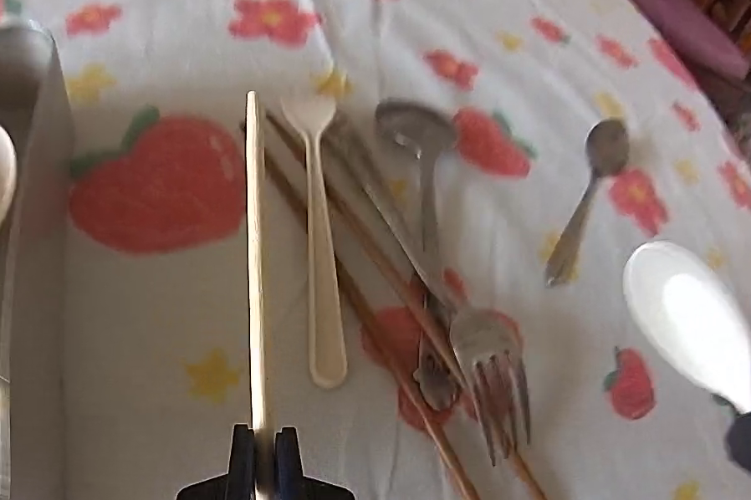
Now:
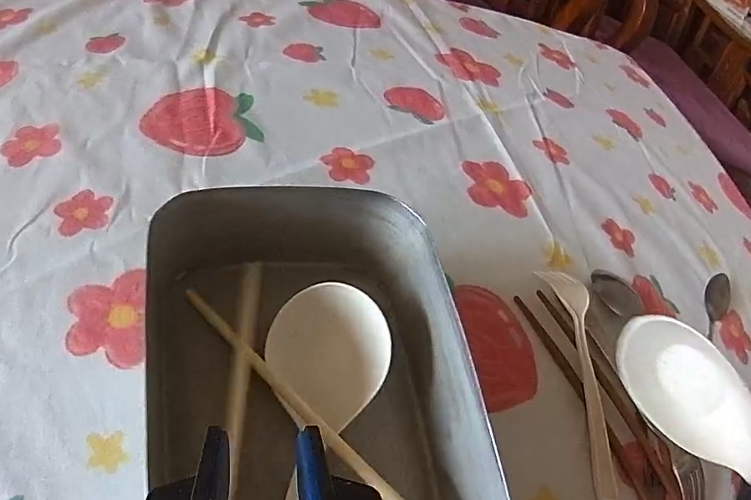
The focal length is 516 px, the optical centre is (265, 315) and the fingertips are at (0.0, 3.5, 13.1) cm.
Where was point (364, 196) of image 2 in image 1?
[12, 31]
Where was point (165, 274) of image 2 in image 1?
out of view
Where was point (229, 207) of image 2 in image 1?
out of view
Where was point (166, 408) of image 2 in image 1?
out of view
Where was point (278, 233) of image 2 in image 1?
out of view
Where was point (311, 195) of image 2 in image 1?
out of view
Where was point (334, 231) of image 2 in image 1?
[6, 74]
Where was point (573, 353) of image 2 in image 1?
[303, 184]
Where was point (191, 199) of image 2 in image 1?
out of view
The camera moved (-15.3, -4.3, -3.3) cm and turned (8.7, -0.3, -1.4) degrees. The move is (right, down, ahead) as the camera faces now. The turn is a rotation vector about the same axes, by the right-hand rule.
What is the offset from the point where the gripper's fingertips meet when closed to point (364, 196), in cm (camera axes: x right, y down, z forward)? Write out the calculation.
Same point in image 1: (12, 31)
Lens distortion: too large to triangulate
Estimated depth ≈ 22.8 cm
Right of the camera ≈ 4.5 cm
Down from the camera ≈ -5.4 cm
From the fingertips = (right, down, depth) - fingertips = (4.5, -5.4, 22.8) - (0.0, 3.5, 13.1) = (4.5, -8.9, 9.7) cm
Between the fingers? no
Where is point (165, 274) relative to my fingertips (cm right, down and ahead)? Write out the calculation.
Same point in image 1: out of view, so can't triangulate
Estimated depth ≈ 22.9 cm
Right of the camera = (x - centre x) * depth / focal length = (165 - 265) * 22.9 / 516 = -4.4 cm
Down from the camera = (y - centre y) * depth / focal length = (274 - 315) * 22.9 / 516 = -1.8 cm
From the fingertips = (right, down, depth) - fingertips = (-4.4, -1.8, 22.9) - (0.0, 3.5, 13.1) = (-4.4, -5.3, 9.8) cm
Between the fingers? no
